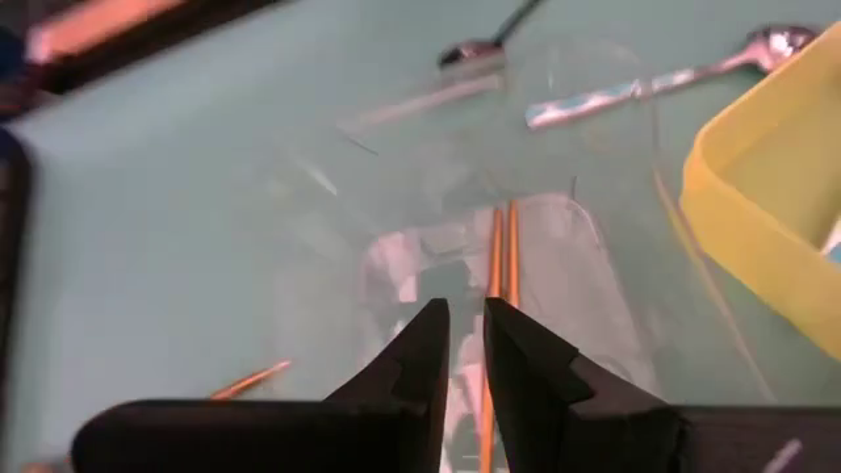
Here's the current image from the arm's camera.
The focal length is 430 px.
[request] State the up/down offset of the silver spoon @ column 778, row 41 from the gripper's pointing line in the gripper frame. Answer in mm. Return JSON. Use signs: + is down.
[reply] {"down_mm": -81}
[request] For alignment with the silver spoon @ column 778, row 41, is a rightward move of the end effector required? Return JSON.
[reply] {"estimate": true}
